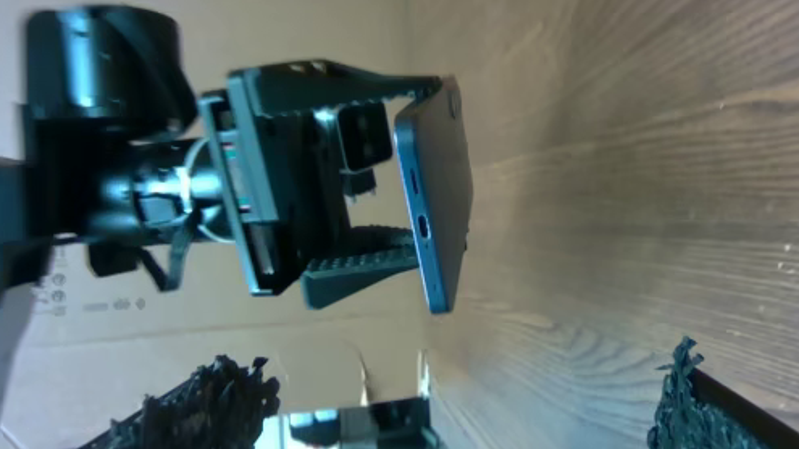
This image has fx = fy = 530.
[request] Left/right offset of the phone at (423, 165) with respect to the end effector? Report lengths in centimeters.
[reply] Maybe 1.4 cm left.
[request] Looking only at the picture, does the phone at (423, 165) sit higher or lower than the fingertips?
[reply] The phone at (423, 165) is higher in the picture.
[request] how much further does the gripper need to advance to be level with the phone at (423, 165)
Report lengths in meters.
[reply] About 0.090 m along the axis.
